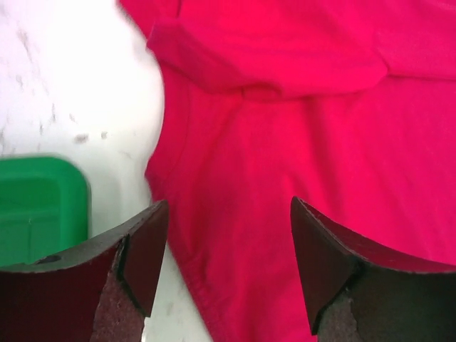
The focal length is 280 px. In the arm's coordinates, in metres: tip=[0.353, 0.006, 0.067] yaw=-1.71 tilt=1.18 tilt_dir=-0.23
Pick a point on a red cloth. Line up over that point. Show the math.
Red cloth: pixel (320, 101)
Going straight down, the gripper lands at: (215, 219)
Offset right in the picture ~ 0.090 m
Offset up in the picture ~ 0.100 m
Picture right, in the arm's axes = (cos(yaw), sin(yaw)) = (cos(-1.71), sin(-1.71)) = (-0.139, -0.990)
Picture up, in the arm's axes = (-sin(yaw), cos(yaw)) = (0.990, -0.139)
Move = offset right * picture right + offset up * picture up = 0.090 * (-0.139, -0.990) + 0.100 * (0.990, -0.139) = (0.086, -0.103) m
Target = tip + move = (0.353, 0.006) + (0.086, -0.103) = (0.439, -0.097) m
Length of the move = sqrt(0.086**2 + (-0.103)**2) = 0.134 m
Lined up already (within 0.02 m)? 0.134 >= 0.02, so no
